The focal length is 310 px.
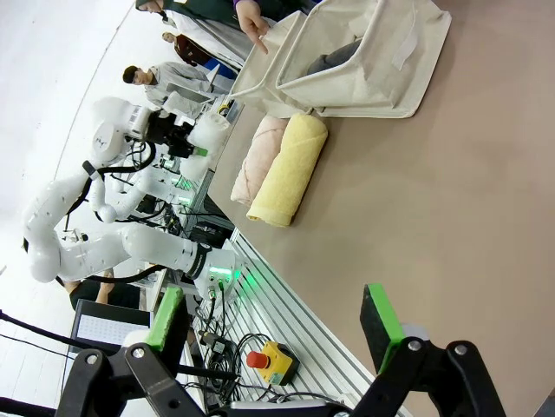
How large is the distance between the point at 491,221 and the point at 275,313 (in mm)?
626

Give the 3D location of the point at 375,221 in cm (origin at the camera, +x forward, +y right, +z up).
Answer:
(41.6, 13.2, -1.1)

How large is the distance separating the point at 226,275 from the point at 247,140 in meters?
0.453

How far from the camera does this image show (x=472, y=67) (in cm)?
33.7

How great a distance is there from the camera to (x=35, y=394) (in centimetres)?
239.7

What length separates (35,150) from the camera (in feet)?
12.811

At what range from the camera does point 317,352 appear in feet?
2.020

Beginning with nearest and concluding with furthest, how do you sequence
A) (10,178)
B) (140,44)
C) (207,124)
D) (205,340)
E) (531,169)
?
(531,169)
(207,124)
(205,340)
(10,178)
(140,44)

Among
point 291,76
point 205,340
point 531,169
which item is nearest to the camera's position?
point 531,169

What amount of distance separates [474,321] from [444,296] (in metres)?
0.047

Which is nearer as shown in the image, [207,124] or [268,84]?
[268,84]

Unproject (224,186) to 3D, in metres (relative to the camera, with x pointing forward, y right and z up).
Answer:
(1.036, -0.182, 0.092)

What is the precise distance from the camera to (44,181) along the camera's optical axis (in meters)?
4.042

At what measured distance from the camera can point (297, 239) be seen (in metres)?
0.562

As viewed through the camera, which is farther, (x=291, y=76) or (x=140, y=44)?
(x=140, y=44)

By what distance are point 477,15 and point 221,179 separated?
0.923 meters

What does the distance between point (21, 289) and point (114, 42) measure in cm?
419.9

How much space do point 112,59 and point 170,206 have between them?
3.768 metres

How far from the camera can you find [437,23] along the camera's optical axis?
1.295ft

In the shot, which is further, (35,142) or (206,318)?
(35,142)

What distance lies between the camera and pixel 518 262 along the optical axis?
9.15 inches

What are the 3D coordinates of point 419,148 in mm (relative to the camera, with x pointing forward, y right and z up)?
(386, 187, 86)

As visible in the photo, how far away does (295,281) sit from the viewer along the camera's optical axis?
0.524 metres
